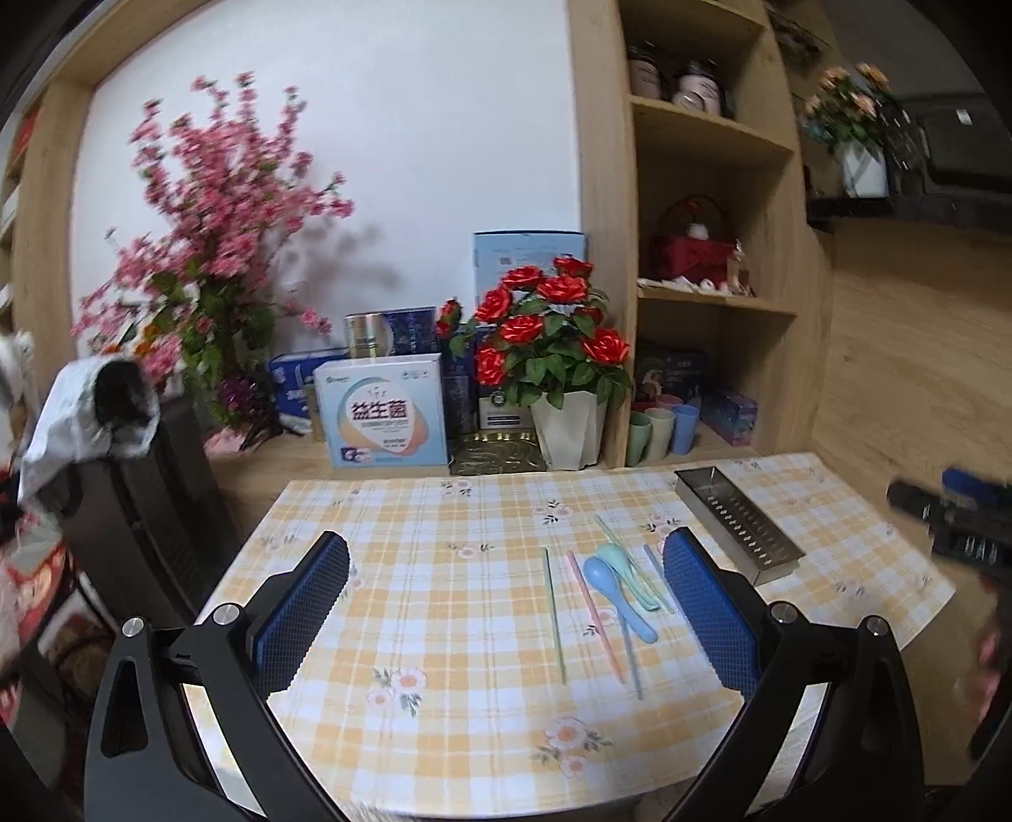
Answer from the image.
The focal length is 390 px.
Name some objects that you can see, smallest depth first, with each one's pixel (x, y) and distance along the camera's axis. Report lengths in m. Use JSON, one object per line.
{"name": "metal cutlery tray", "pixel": [759, 550], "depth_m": 0.437}
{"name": "blue plastic spoon", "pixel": [596, 572], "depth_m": 0.467}
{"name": "green plastic spoon", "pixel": [612, 554], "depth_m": 0.501}
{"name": "red rose plant", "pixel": [549, 337], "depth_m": 0.630}
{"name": "white flower pot", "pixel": [570, 437], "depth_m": 0.755}
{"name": "green plastic cup", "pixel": [641, 425], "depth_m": 0.760}
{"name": "white blue box", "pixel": [381, 411], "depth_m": 0.792}
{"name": "blue plastic cup", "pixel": [686, 417], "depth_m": 0.803}
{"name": "red basket", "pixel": [672, 257], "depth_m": 0.821}
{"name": "white blue box", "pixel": [496, 253], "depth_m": 0.869}
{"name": "white blue box", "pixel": [290, 372], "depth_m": 0.946}

